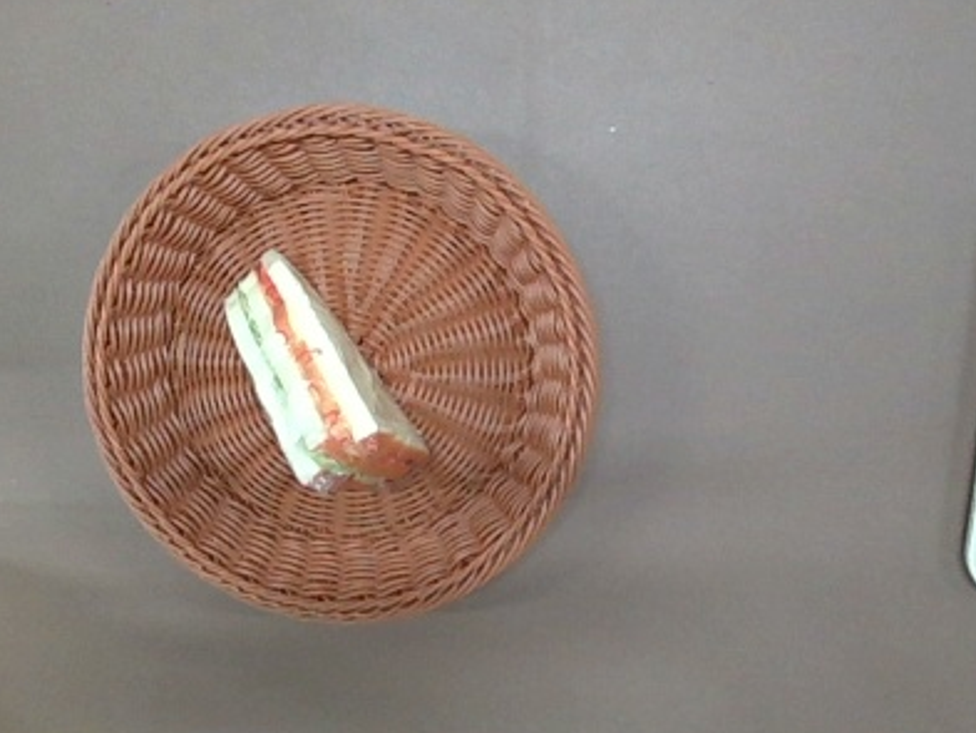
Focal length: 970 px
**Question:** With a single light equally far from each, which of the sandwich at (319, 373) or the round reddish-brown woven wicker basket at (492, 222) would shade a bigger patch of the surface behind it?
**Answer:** The round reddish-brown woven wicker basket

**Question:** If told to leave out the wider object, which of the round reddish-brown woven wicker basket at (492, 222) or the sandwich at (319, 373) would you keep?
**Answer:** The sandwich

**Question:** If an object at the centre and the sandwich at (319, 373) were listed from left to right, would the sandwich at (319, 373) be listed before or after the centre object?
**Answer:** Before

